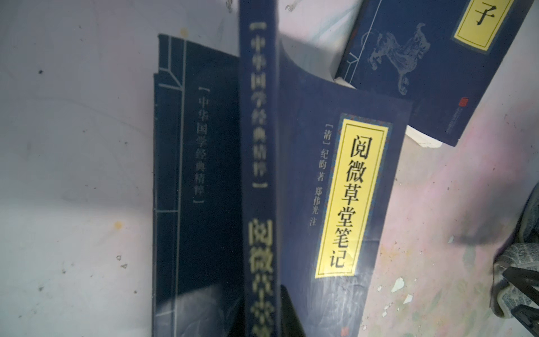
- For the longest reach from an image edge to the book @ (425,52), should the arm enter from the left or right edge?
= left
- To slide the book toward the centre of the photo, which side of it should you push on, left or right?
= right
